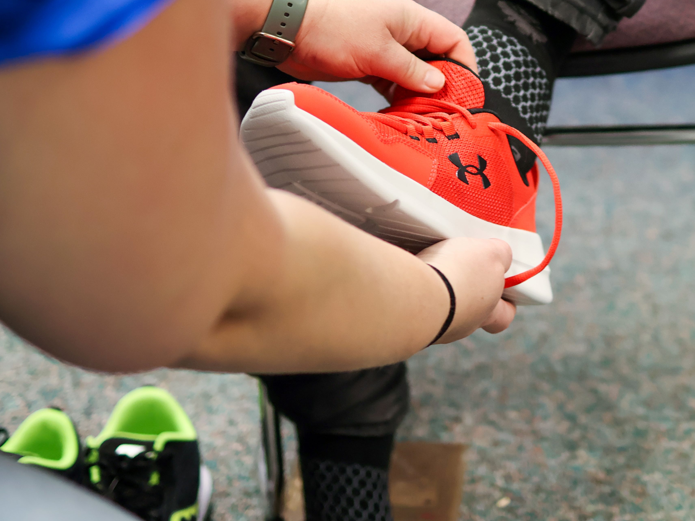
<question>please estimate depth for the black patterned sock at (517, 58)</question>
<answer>The depth is 106.4 cm.</answer>
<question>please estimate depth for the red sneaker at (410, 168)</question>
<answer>The depth is 93.8 cm.</answer>
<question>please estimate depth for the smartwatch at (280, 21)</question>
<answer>The depth is 98.5 cm.</answer>
